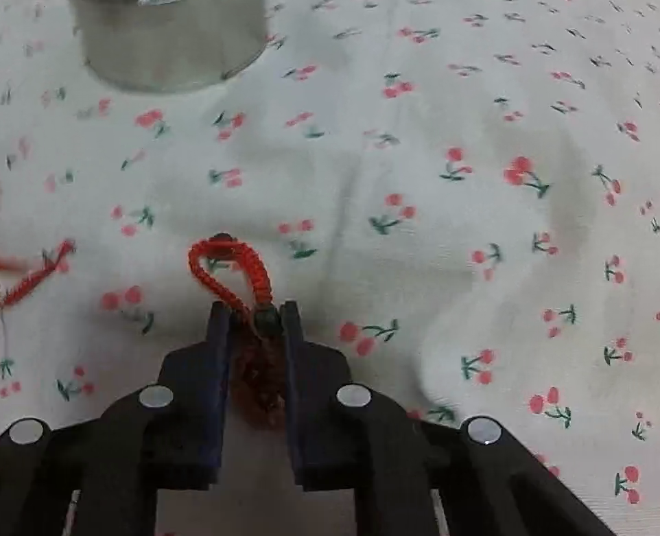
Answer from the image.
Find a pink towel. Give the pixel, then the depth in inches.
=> I don't see a pink towel.
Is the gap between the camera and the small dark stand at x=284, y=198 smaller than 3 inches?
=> I don't see the small dark stand anywhere in the frame.
